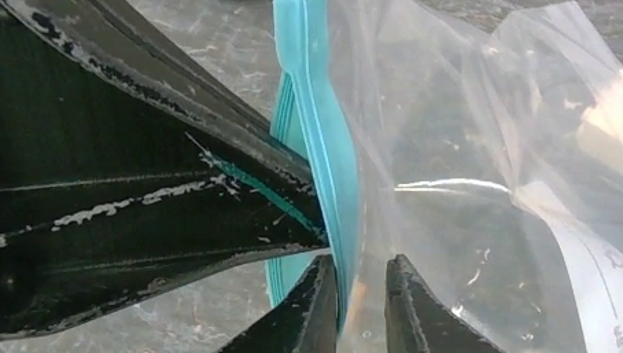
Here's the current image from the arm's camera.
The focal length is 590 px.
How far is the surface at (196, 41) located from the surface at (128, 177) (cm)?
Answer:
33.9 centimetres.
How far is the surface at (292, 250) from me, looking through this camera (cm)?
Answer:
14.4 centimetres.
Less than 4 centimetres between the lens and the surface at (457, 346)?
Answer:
No.
